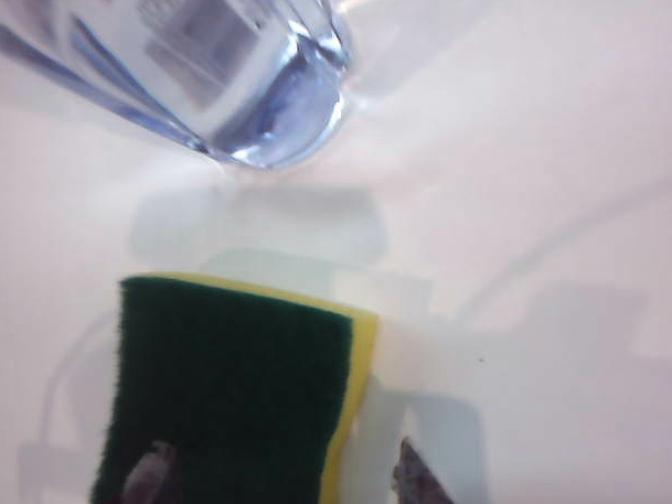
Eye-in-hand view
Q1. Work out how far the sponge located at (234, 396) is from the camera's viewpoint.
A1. 133 millimeters

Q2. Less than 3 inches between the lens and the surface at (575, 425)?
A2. no

